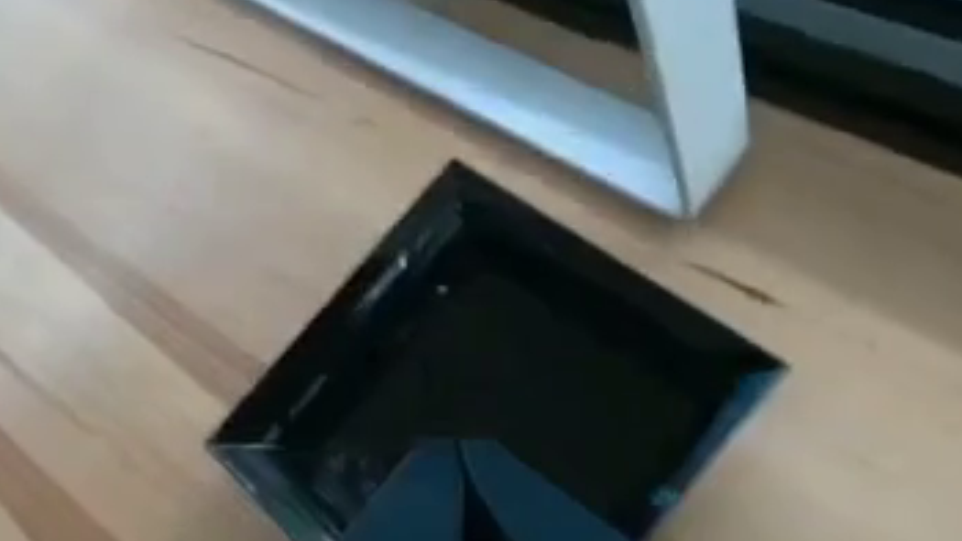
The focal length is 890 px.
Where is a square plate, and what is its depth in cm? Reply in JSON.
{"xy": [509, 385], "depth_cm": 14.5}
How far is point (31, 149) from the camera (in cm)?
22.0
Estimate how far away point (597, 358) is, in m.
0.141
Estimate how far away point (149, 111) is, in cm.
20.9
